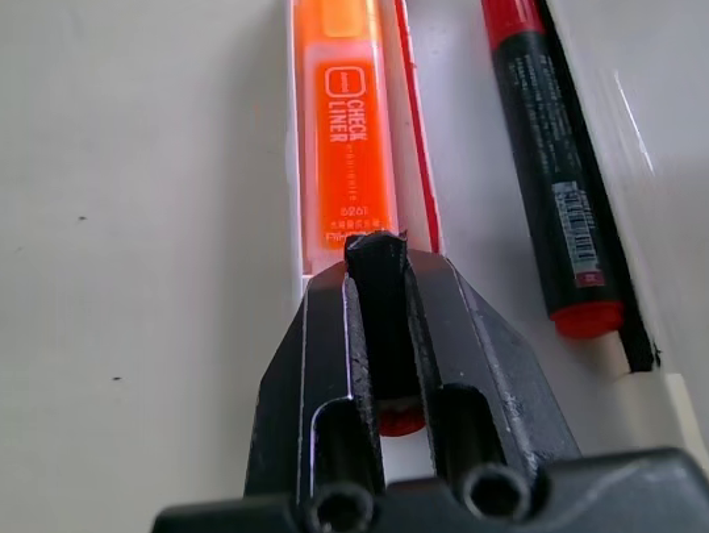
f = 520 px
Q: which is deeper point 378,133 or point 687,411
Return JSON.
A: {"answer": "point 378,133"}
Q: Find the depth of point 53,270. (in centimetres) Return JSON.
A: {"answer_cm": 14.1}
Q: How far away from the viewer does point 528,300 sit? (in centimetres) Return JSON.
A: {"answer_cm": 14.3}
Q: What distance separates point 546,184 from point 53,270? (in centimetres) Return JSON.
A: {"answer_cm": 13.7}
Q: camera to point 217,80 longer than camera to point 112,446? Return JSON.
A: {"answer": true}
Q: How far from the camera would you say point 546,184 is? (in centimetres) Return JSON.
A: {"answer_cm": 13.9}
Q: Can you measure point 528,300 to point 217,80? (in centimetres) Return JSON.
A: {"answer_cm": 11.9}
